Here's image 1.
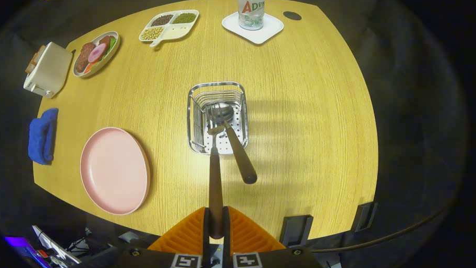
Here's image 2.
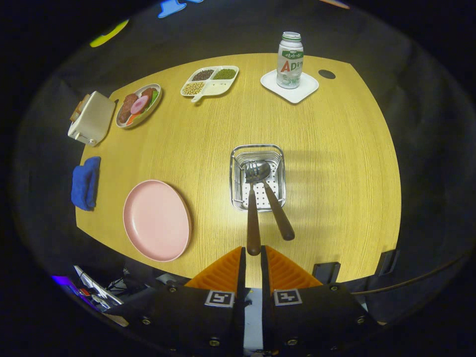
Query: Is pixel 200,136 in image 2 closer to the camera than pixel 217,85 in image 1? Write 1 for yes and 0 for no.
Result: 0
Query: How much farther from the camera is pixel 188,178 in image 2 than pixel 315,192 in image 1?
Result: 7.0 cm
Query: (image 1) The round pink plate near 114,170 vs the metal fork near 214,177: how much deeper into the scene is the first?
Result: 13.5 cm
